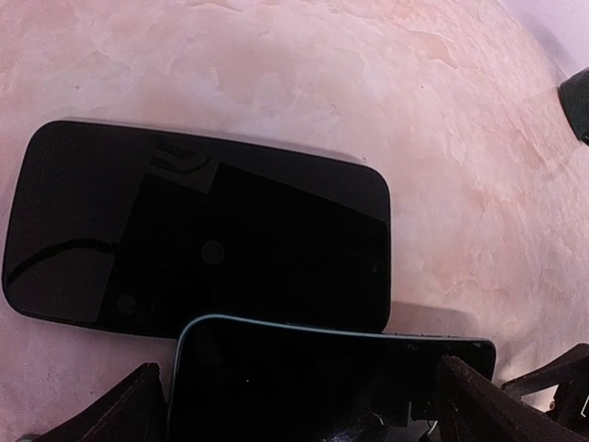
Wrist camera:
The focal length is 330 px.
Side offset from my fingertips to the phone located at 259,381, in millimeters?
left by 13mm
